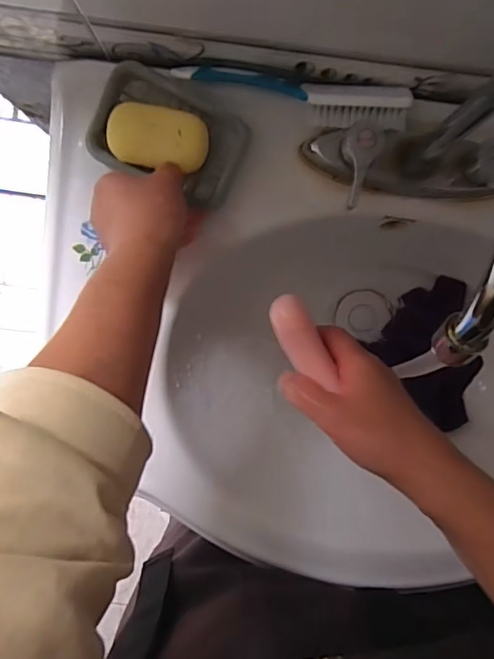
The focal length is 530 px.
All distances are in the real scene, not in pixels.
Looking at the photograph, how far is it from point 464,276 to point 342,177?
185mm

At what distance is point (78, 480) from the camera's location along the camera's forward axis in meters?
0.23

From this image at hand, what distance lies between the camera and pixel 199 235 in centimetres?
44.6

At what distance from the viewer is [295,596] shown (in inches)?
15.87

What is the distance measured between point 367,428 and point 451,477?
0.05 meters

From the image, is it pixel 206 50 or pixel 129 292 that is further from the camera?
pixel 206 50

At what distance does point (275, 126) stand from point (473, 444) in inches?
14.00

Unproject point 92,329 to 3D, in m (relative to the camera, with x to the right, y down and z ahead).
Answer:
(-0.080, 0.000, 0.280)

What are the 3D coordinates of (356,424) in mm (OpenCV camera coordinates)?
(66, 57, 316)

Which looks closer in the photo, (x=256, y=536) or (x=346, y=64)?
(x=346, y=64)

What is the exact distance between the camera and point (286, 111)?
422 mm

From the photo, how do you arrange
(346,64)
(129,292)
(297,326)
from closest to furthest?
(129,292), (297,326), (346,64)

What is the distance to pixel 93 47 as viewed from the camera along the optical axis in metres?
0.42

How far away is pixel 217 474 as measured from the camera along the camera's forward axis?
46.4cm

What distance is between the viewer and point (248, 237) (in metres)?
0.46

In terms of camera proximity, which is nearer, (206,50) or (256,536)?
(206,50)

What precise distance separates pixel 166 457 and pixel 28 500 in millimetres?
237

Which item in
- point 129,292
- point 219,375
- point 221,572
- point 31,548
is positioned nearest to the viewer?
point 31,548

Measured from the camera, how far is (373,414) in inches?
12.48

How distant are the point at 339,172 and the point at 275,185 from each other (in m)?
0.06

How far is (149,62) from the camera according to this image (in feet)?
1.38

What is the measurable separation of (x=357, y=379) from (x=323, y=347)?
0.03 m

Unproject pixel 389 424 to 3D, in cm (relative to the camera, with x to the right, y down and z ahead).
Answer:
(8.5, 5.7, 31.3)
